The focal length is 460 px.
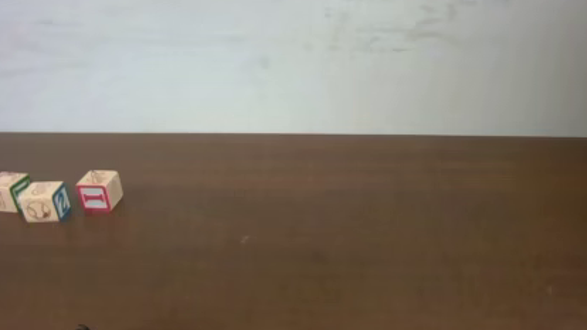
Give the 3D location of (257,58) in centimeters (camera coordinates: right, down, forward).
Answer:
(-4.5, -13.4, 59.3)

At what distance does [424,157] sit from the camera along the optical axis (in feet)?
1.847

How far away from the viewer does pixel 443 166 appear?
0.542 m

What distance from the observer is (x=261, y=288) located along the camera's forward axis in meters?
0.363

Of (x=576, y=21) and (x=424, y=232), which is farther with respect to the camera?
(x=576, y=21)

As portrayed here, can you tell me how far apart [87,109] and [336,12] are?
0.359 metres

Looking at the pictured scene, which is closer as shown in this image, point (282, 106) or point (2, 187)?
point (2, 187)

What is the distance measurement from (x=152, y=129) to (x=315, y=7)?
277 mm

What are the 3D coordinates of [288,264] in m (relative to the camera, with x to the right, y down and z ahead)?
(-0.004, 0.084, 0.387)

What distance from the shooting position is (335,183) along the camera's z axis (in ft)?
1.672

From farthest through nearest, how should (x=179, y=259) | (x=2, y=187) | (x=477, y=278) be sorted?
(x=2, y=187) → (x=179, y=259) → (x=477, y=278)

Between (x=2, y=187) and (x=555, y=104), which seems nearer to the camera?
(x=2, y=187)

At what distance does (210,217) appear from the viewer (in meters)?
0.457

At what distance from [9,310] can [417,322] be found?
30.4 cm

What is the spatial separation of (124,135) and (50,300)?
327 millimetres

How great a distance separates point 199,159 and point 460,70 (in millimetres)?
345

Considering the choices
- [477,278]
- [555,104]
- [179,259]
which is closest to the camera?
[477,278]

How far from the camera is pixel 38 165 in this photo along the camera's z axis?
57.2 centimetres

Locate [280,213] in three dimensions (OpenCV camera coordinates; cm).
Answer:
(-1.3, 4.8, 45.9)

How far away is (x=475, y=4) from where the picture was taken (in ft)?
1.762

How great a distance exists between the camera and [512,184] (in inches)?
19.66

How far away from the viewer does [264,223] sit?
1.457 feet

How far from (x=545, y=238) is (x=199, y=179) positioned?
1.191 ft
